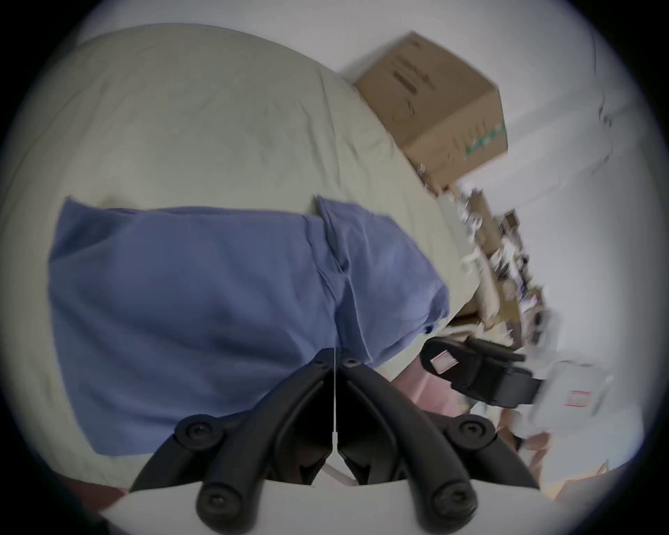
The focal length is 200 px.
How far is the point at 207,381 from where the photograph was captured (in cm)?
10.2

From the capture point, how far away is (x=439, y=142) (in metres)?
0.628

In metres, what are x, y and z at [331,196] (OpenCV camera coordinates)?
(-0.004, -0.096, 0.252)

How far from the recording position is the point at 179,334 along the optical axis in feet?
0.331

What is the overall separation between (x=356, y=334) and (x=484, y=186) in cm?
277.1

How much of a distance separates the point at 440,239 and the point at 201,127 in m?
0.615

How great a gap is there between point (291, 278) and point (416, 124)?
2.622ft

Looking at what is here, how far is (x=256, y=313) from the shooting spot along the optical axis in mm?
139

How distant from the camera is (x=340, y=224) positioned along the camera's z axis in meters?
0.209

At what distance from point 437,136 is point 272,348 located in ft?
2.819

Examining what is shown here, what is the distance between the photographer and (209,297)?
119 millimetres

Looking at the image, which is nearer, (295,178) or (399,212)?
(295,178)

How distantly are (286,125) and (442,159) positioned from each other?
810 millimetres

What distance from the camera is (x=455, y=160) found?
75.4 cm

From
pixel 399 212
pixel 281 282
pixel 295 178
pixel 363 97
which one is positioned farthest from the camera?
pixel 363 97

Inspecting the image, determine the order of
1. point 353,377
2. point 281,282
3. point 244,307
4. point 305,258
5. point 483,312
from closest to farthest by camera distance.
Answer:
point 353,377 < point 244,307 < point 281,282 < point 305,258 < point 483,312

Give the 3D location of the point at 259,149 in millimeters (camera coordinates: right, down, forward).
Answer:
(-88, -139, 195)

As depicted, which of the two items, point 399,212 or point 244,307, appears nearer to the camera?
point 244,307

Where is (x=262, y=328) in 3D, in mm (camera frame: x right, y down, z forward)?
(-54, 45, 138)

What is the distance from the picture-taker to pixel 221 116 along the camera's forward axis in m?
0.171

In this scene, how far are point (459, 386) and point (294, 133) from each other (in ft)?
1.216

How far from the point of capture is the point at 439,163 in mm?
768

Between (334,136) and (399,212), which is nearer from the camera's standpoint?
(334,136)
